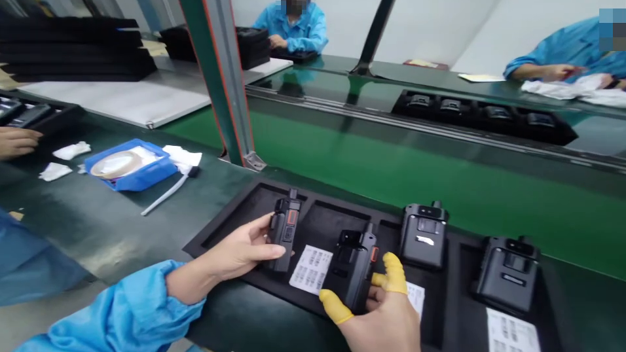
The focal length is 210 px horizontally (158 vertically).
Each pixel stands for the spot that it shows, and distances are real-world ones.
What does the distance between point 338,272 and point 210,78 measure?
0.398 metres

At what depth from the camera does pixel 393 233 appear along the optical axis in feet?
1.189

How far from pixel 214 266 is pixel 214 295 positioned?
107 millimetres

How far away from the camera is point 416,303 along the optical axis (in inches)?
11.37

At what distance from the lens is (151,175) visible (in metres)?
0.390

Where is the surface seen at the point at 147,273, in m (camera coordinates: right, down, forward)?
(-0.197, 0.154, 0.215)

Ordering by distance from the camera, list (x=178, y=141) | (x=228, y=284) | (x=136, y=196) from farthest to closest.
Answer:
(x=178, y=141)
(x=136, y=196)
(x=228, y=284)

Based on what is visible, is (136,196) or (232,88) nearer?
(232,88)

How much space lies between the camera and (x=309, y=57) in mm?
1186

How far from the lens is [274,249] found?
226mm

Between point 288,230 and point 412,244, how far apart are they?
203 mm

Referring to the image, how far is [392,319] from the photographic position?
0.642 ft

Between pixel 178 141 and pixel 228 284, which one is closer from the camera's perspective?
pixel 228 284

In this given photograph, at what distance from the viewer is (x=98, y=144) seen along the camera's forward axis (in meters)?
0.508

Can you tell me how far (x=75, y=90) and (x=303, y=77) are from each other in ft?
4.577

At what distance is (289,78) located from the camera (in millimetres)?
1608

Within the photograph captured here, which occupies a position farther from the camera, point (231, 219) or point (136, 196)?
point (136, 196)

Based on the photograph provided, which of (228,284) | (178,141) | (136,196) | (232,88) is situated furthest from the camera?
(178,141)

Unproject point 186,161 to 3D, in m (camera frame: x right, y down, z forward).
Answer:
(-0.298, -0.046, 0.462)

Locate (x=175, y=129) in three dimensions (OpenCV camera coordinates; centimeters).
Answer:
(-41.2, -18.4, 59.7)

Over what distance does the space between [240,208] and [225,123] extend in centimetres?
20.9

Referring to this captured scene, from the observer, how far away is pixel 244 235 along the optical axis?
259 mm

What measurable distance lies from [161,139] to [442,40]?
2719mm
